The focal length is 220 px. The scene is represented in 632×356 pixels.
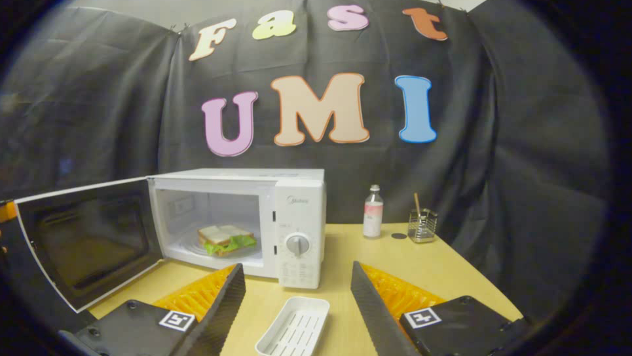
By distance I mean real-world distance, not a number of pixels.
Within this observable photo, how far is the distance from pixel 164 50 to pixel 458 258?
1.742m

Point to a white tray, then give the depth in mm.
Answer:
(293, 332), 232 mm

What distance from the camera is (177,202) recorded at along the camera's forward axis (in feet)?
1.618

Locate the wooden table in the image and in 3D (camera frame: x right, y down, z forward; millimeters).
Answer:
[447, 265], at (357, 260, 433)

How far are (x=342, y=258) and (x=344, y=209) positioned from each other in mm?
311

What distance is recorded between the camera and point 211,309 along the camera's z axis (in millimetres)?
74

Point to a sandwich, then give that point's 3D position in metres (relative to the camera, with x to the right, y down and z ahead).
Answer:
[225,238], at (-0.215, 0.168, 0.453)

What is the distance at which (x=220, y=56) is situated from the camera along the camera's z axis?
816mm

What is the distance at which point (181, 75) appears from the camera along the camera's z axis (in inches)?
33.62

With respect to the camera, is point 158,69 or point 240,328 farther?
point 158,69

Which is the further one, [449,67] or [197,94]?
[197,94]

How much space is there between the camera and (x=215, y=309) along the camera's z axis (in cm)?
7.5

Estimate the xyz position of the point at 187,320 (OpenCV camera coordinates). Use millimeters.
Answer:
(-52, 70, 56)

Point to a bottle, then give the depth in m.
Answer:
(372,212), 0.678 m

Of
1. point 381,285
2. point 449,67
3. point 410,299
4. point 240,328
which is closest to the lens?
point 410,299

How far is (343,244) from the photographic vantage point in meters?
0.640

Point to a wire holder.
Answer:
[422, 224]

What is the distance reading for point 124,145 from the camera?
0.675 m

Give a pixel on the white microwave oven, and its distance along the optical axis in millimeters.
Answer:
[300,214], 347 millimeters

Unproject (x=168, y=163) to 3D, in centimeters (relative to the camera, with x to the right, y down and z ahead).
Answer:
(-76.4, -8.7, 90.0)

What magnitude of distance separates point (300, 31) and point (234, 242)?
1.004 metres

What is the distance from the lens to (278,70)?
78.1cm

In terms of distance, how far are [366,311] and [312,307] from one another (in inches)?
9.34
